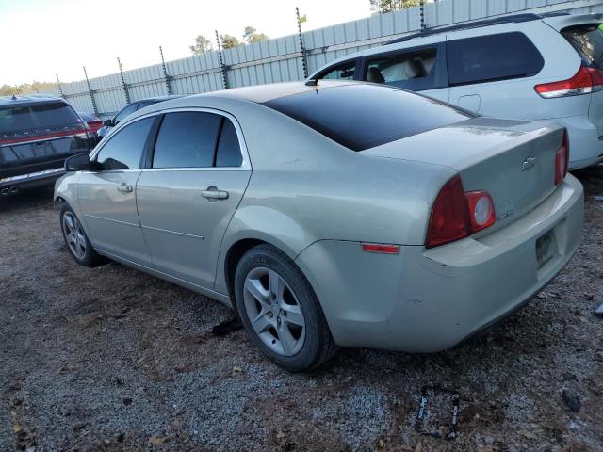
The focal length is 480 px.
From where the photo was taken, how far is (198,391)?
8.78 ft

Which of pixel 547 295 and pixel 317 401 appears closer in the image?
pixel 317 401

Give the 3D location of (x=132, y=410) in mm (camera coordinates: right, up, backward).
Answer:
(-898, -978, -2566)

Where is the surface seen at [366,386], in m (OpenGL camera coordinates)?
(0.34, -0.84, -2.54)

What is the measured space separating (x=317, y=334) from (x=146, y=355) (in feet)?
4.34

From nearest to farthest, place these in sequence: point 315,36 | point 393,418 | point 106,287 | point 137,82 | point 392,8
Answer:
1. point 393,418
2. point 106,287
3. point 315,36
4. point 137,82
5. point 392,8

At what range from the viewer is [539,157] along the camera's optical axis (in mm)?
2436

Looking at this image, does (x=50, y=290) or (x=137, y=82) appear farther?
(x=137, y=82)

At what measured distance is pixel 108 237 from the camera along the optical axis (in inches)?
162

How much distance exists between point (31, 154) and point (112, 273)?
169 inches

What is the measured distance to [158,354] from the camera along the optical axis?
10.2ft

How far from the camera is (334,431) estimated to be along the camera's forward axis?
88.2 inches

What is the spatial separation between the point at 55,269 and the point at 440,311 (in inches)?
168

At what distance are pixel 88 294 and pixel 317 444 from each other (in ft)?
9.32

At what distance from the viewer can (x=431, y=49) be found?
566cm

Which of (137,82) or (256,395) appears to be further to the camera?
(137,82)

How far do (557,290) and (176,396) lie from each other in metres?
2.51

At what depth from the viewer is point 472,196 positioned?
2027mm

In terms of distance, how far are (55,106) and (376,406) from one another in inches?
315

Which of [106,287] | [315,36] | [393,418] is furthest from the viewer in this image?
[315,36]

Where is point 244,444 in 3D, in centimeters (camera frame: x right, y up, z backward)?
(-26, -101, -223)

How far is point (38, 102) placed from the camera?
26.5ft

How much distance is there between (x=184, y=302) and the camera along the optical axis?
3826mm
